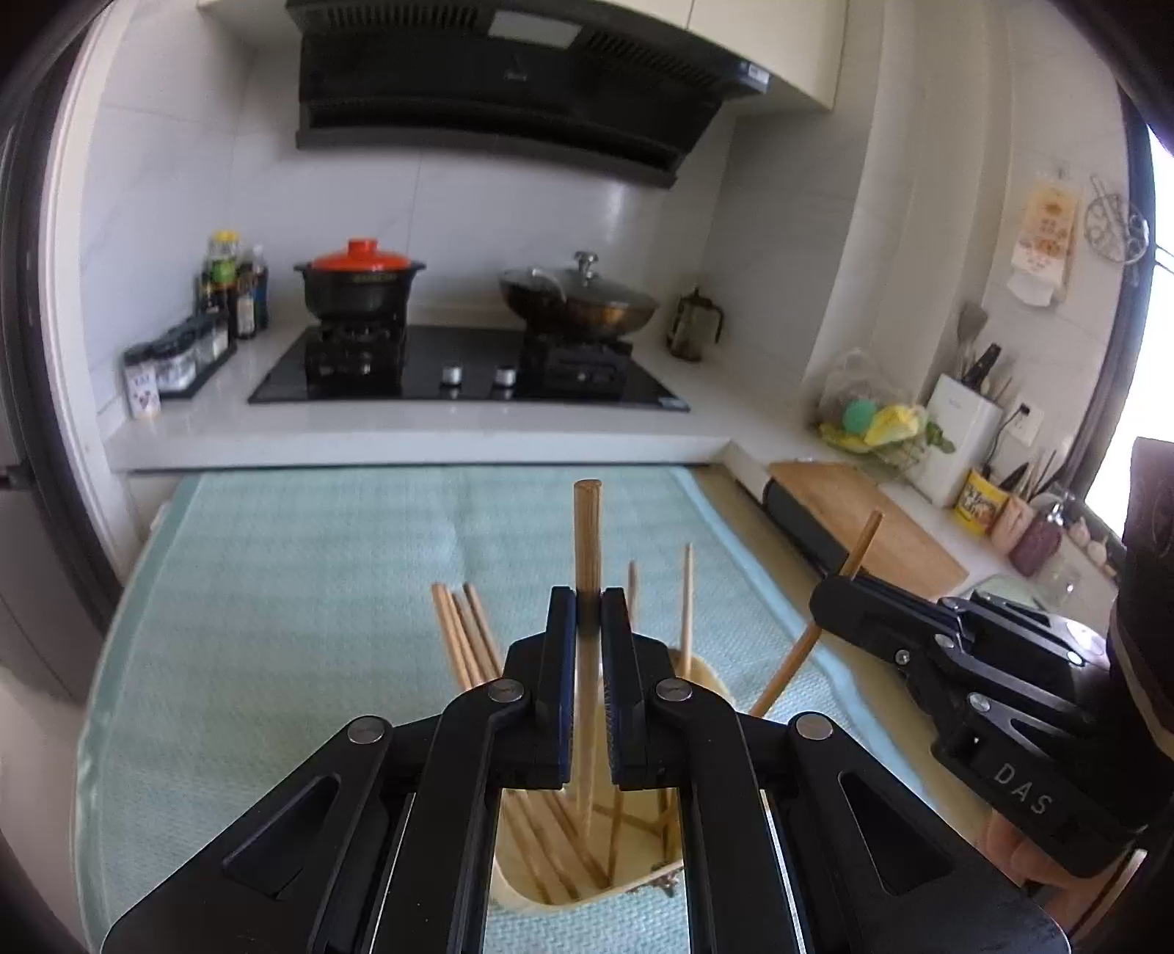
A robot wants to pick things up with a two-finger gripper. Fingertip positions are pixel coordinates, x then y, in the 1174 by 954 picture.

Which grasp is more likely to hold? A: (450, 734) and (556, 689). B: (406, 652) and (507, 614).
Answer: B

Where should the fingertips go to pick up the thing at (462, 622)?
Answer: [[424, 657], [503, 631]]

